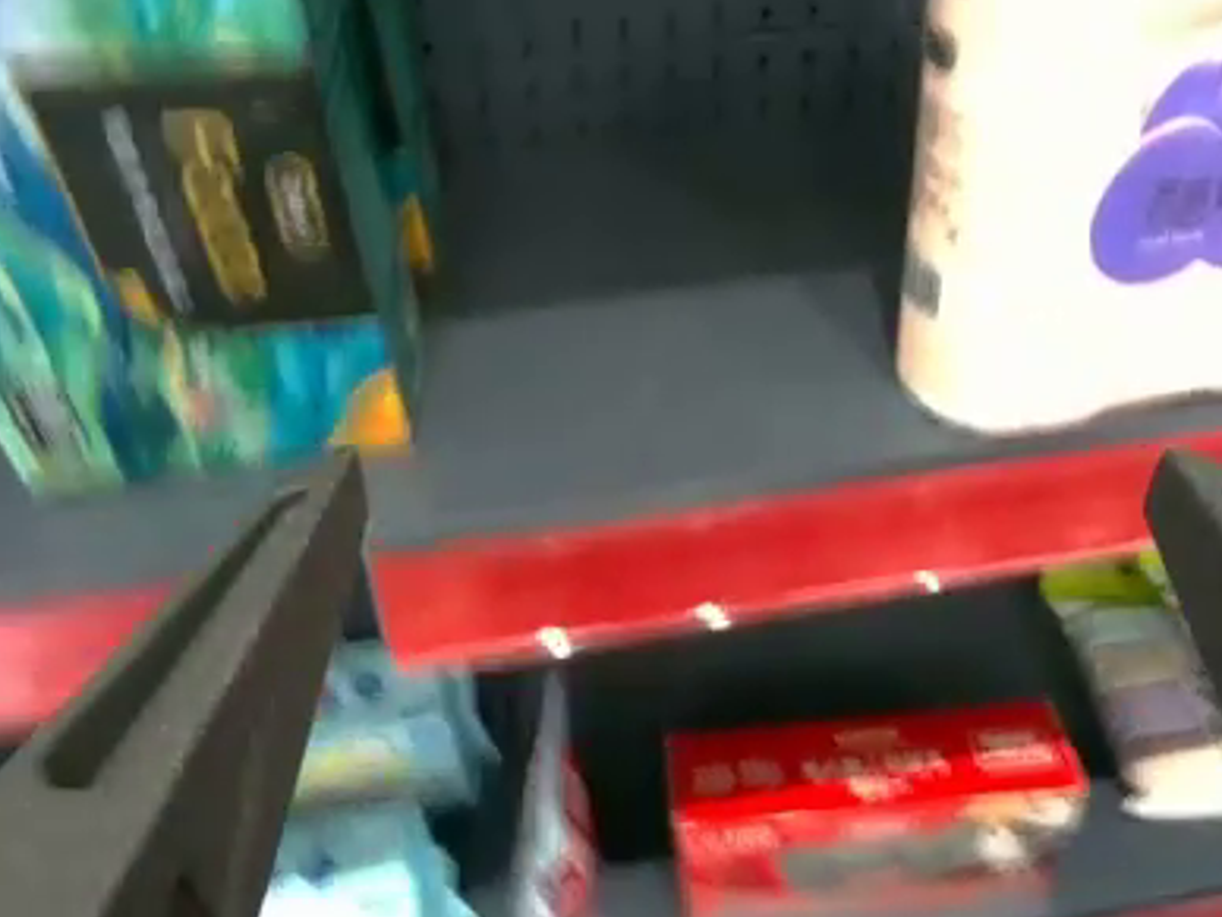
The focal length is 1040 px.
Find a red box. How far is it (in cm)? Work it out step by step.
Pixel: (892, 808)
Endpoints: (676, 831), (1083, 792)
Apparent size = √((1083 - 676)² + (831 - 792)²) = 409 px
Actual size ≈ 24.0 cm
Distance = focal length × actual size / apparent size = 1040 × 24.0 / 409 = 61.0 cm
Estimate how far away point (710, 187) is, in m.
0.53
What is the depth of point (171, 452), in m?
0.37
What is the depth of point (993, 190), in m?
0.32
